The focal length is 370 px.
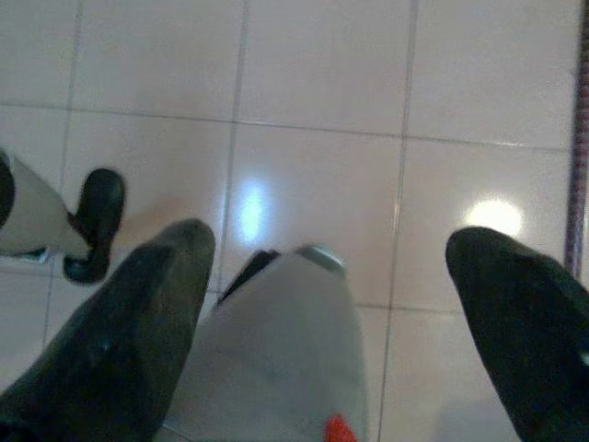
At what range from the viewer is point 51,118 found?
0.628m

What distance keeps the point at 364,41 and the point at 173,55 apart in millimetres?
327

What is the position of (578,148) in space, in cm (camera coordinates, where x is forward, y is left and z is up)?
(60.9, -47.5, 11.3)

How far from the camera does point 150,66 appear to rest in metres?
0.629

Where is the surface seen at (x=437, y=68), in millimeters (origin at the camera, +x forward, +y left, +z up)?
(624, -247, 251)

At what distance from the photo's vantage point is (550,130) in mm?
621

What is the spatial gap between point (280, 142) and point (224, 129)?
9.8 cm

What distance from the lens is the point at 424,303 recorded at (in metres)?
0.630

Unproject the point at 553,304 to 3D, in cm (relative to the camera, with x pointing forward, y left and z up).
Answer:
(6.4, -4.6, -1.5)

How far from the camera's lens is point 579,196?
604 mm

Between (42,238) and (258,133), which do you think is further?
(258,133)

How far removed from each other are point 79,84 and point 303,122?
1.266 ft

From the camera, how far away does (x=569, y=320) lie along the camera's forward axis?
0.061 m

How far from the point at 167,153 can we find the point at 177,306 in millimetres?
600

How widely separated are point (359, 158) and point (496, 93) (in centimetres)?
25.8

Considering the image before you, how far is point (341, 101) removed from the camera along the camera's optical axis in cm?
62.7

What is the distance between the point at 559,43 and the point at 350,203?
442 mm

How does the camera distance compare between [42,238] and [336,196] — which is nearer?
[42,238]

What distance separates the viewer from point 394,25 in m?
0.625

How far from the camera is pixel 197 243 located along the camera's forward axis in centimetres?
9.0

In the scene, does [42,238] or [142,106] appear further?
[142,106]
